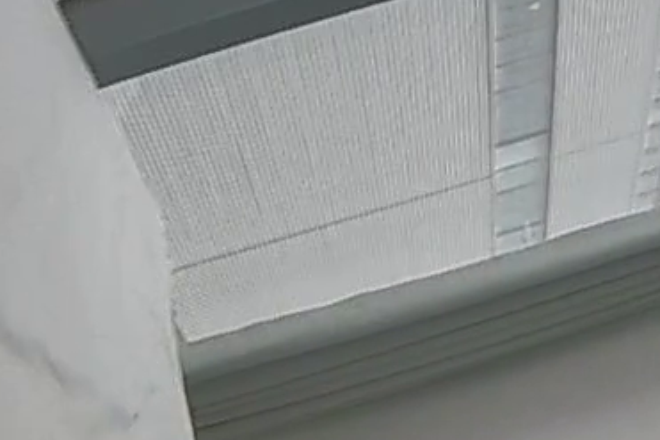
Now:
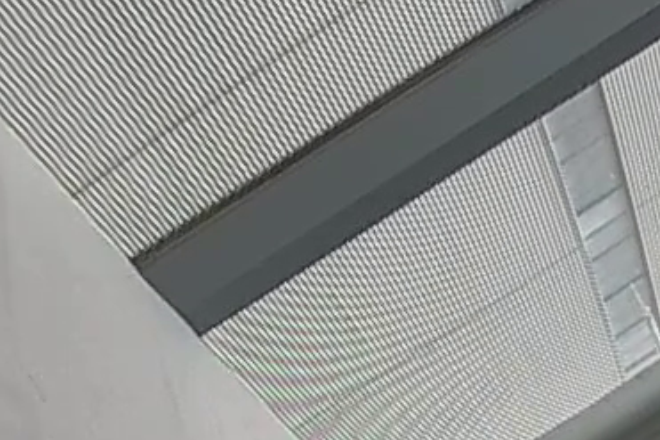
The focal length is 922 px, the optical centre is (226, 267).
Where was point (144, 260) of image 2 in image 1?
[65, 4]
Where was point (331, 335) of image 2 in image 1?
[221, 127]
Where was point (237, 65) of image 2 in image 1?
out of view
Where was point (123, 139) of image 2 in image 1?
out of view
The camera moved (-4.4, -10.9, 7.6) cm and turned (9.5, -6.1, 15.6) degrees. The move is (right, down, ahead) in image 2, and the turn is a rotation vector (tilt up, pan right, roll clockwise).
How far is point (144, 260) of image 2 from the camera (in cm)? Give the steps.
Same point in image 1: (65, 4)
Lens distortion: too large to triangulate
Estimated depth ≈ 147.0 cm
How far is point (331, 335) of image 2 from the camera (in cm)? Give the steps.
Same point in image 1: (221, 127)
Lens distortion: small
Corrected for the turn = (221, 127) rotated by (-9.5, 6.1, -15.6) degrees = (301, 272)
Parallax in y = 272 - 335 = -63 px
Pixels from centre = 272 - 267 = 5 px
Depth = (focal length * move down - pixels from centre * move ahead) / parallax = (922 * (-10.9) - 5 * 7.6) / (-63) = (-10049.8 - 38) / (-63) = -10087.8 / (-63) = 160.1 cm
